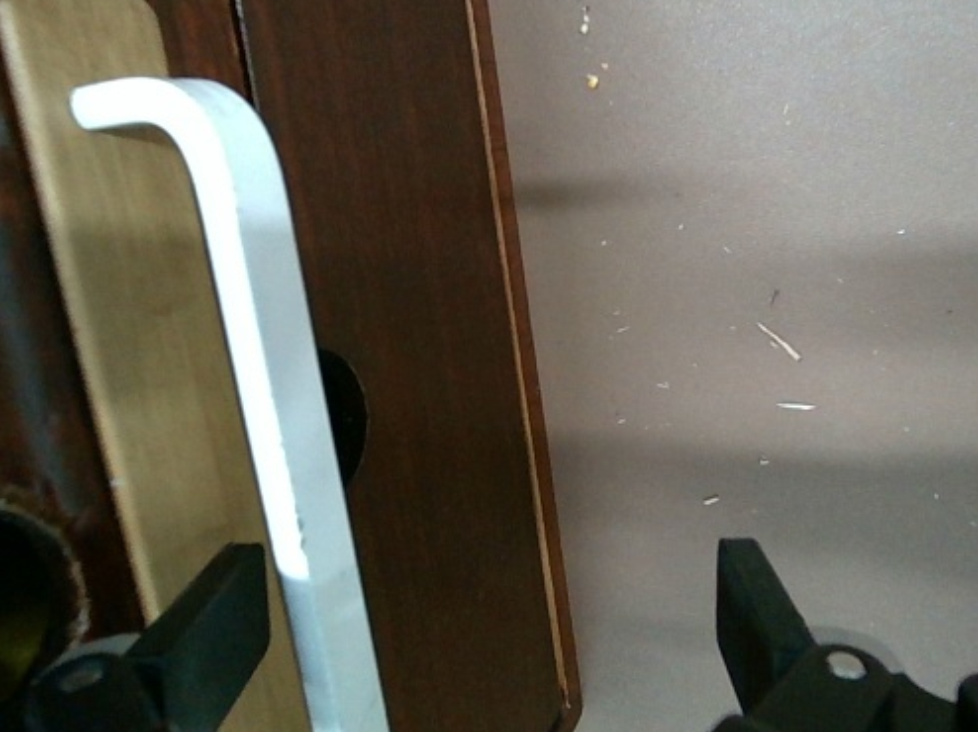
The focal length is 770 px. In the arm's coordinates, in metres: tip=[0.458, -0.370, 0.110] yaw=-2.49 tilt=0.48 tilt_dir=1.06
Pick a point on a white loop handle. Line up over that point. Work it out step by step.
White loop handle: at (272, 372)
Where the gripper would land: (659, 372)
Gap right in the image ≈ -0.020 m
Gap up in the image ≈ 0.056 m
Image right, in the arm's axes = (cos(yaw), sin(yaw)) = (cos(-2.49), sin(-2.49)) = (-0.795, -0.606)
Image up, in the arm's axes = (-sin(yaw), cos(yaw)) = (0.606, -0.795)
Move = gap right · image right + gap up · image up = -0.020 · (-0.795, -0.606) + 0.056 · (0.606, -0.795) = (0.050, -0.032) m
Target = tip + move = (0.458, -0.370) + (0.050, -0.032) = (0.508, -0.402) m
Length of the move = √(0.050² + (-0.032)²) = 0.059 m
Already lined up (within 0.02 m)? 0.059 ≥ 0.02, so no
